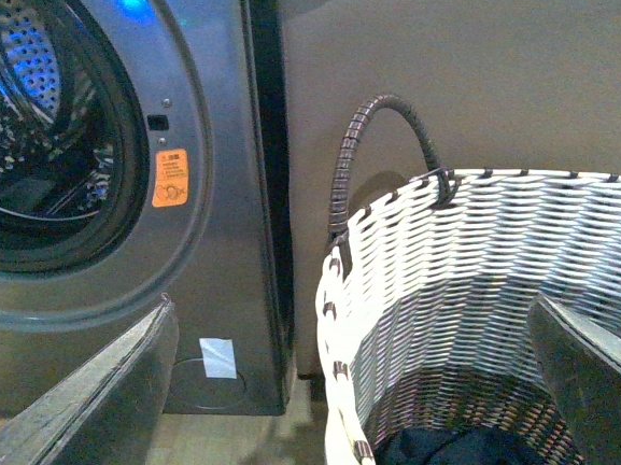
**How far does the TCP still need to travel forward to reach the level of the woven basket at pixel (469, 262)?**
261 millimetres

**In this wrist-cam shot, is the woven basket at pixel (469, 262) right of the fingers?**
Yes

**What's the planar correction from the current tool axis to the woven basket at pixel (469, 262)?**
Right 150 millimetres and down 182 millimetres

